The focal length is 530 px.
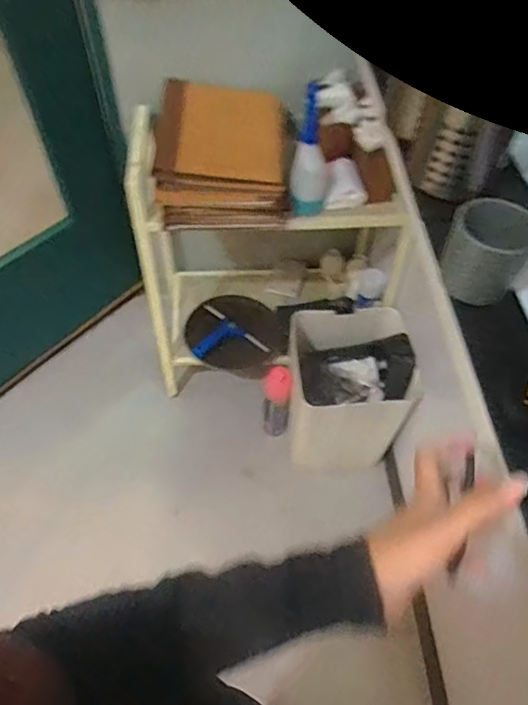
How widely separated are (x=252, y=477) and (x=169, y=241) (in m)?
0.703

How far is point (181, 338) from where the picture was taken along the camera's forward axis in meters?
1.473

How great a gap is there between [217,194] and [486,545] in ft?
3.000

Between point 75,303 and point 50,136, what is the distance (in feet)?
1.632

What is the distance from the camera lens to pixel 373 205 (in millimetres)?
1121

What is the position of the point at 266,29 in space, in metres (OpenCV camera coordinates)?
(0.005, -0.627, 1.028)

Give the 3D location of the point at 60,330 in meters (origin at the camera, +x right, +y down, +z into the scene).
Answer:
(-0.603, -0.064, 1.567)

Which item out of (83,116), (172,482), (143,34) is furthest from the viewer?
(172,482)

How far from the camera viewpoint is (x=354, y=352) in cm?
129.5

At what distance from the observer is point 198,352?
1512 millimetres

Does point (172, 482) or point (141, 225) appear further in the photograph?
point (172, 482)

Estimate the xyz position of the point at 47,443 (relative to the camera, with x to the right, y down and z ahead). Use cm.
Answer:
(-65.4, 27.4, 159.8)

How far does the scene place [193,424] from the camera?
1566 mm

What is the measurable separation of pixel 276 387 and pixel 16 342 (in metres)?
0.760

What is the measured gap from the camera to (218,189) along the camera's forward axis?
1054 millimetres

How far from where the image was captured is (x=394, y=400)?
3.881 ft

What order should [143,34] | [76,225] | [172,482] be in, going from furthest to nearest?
[172,482] → [76,225] → [143,34]

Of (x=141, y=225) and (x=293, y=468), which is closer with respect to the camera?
(x=141, y=225)

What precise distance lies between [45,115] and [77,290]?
1.657 ft

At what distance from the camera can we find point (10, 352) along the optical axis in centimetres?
149.8

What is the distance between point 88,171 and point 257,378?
69.7 cm

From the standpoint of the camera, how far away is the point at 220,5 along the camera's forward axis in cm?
100.5

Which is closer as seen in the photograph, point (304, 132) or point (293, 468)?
point (304, 132)
